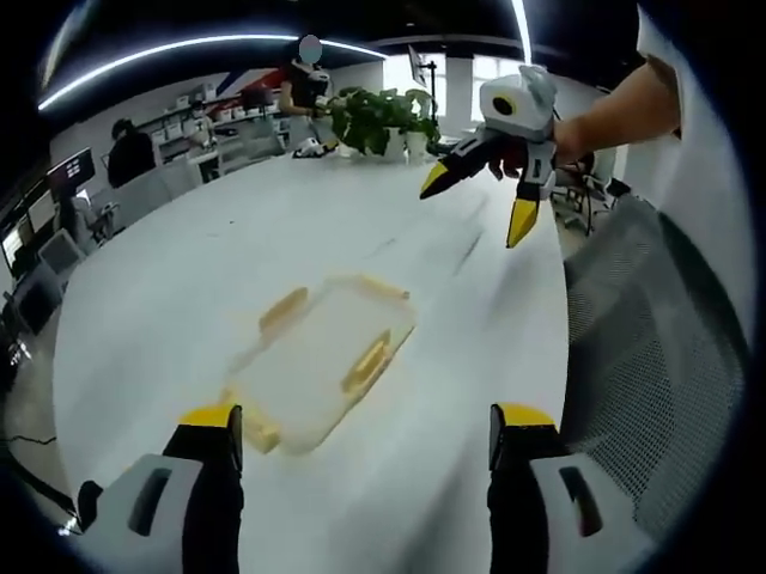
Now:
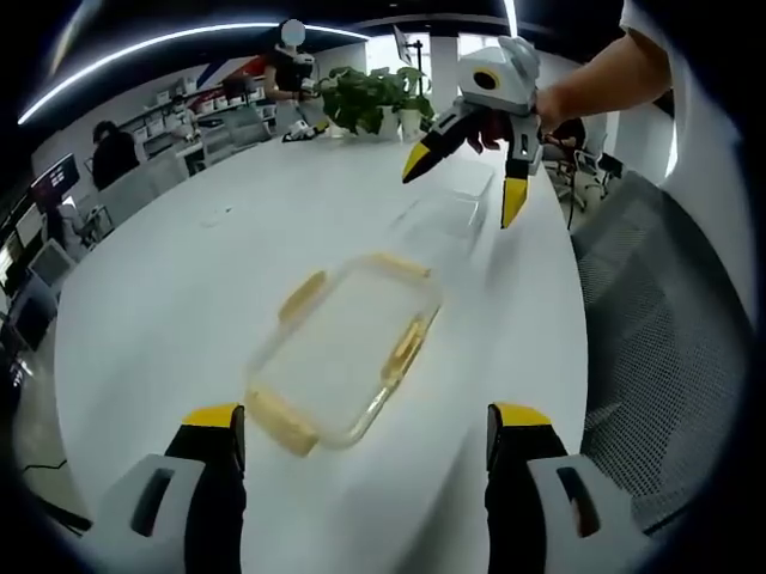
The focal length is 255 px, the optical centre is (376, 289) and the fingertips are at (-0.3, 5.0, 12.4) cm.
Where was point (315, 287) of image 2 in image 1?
[295, 302]
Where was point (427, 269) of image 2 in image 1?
[406, 291]
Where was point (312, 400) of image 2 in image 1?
[280, 404]
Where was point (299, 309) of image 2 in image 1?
[279, 321]
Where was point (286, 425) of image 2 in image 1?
[255, 425]
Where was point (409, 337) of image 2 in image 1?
[371, 355]
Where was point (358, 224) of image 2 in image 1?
[349, 244]
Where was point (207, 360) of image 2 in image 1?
[193, 361]
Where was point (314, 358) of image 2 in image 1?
[287, 367]
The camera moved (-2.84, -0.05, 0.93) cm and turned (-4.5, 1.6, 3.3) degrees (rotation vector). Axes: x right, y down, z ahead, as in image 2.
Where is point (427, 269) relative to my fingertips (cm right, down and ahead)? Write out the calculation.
Same point in image 1: (406, 291)
Lens distortion: small
Corrected for the turn = (406, 291) rotated by (4.5, -1.6, -3.3) degrees = (398, 269)
Parallax in x = 398 − 427 = -29 px
Pixels from centre = 398 − 376 = 22 px
Depth = (focal length × move right − pixels from centre × move ahead) ÷ parallax = (255 × (-2.84) − 22 × 0.93) ÷ (-29) = (-724.2 − 20.46) ÷ (-29) = -744.66 ÷ (-29) = 25.7 cm
Right of the camera = (x − centre x) × depth ÷ focal length = (427 − 376) × 25.7 ÷ 255 = 5.1 cm
Down from the camera = (y − centre y) × depth ÷ focal length = (269 − 289) × 25.7 ÷ 255 = -2.0 cm
Offset = (right, down, depth) − fingertips = (5.1, -2.0, 25.7) − (-0.3, 5.0, 12.4) = (5.4, -7.0, 13.3) cm
Between the fingers? no
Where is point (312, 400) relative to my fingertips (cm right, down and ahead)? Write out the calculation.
Same point in image 1: (280, 404)
Lens distortion: too large to triangulate
Depth by eye ≈ 17.0 cm
Right of the camera ≈ -4.8 cm
Down from the camera ≈ 8.1 cm
Offset = (right, down, depth) − fingertips = (-4.8, 8.1, 17.0) − (-0.3, 5.0, 12.4) = (-4.5, 3.1, 4.6) cm
Between the fingers? no
